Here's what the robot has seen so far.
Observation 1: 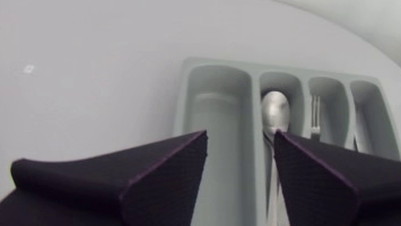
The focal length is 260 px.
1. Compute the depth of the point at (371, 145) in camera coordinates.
About 310mm.
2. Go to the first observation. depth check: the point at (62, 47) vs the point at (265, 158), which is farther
The point at (62, 47).
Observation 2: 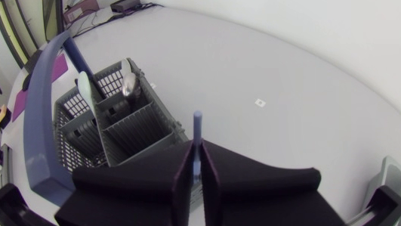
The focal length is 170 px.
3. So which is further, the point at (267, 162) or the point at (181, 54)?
The point at (181, 54).
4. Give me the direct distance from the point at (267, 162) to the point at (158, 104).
About 183mm.
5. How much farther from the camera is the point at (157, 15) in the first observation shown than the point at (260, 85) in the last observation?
93mm.
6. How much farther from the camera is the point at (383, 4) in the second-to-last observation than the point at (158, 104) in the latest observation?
290mm.
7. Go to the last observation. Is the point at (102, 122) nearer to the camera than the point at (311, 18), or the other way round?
The point at (102, 122).
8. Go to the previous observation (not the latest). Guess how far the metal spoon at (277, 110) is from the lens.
About 316mm.
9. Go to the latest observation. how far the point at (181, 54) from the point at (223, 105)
About 211mm.
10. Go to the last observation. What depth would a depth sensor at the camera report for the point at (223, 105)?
About 320mm.
